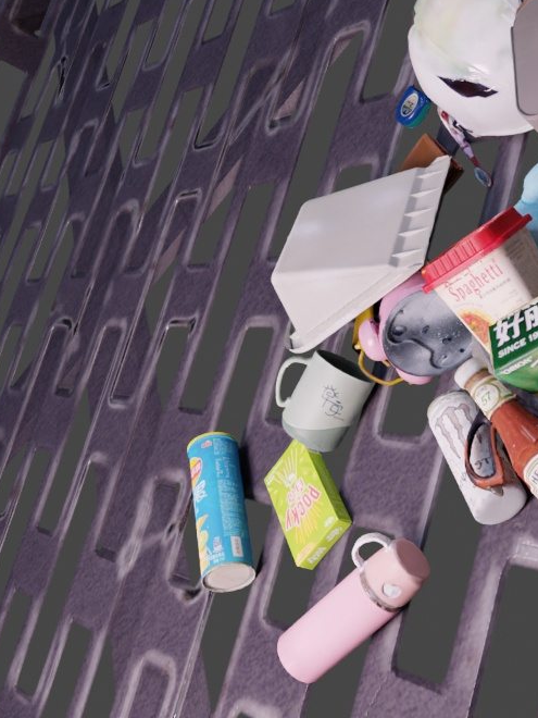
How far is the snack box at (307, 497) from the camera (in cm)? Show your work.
Opposite edges: (283, 452), (328, 551)
Physical size across the view ~ 13.7 cm
Size in pixels = sqrt((328 - 283)**2 + (551 - 452)**2) = 109 px
Focal length ~ 1000 px
Depth = focal length * physical size / size in pixels = 1000 * 13.7 / 109 = 125.7 cm
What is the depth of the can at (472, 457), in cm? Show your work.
Opposite edges: (444, 393), (508, 520)
Physical size across the view ~ 14.9 cm
Size in pixels = sqrt((508 - 444)**2 + (520 - 393)**2) = 142 px
Depth = focal length * physical size / size in pixels = 1000 * 14.9 / 142 = 104.9 cm
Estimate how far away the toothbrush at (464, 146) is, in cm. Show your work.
Opposite edges: (443, 110), (490, 187)
Physical size across the view ~ 11.6 cm
Size in pixels = sqrt((490 - 443)**2 + (187 - 110)**2) = 90 px
Depth = focal length * physical size / size in pixels = 1000 * 11.6 / 90 = 128.9 cm
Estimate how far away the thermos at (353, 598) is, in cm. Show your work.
Opposite edges: (408, 540), (297, 681)
Physical size across the view ~ 19.6 cm
Size in pixels = sqrt((408 - 297)**2 + (681 - 540)**2) = 179 px
Depth = focal length * physical size / size in pixels = 1000 * 19.6 / 179 = 109.5 cm
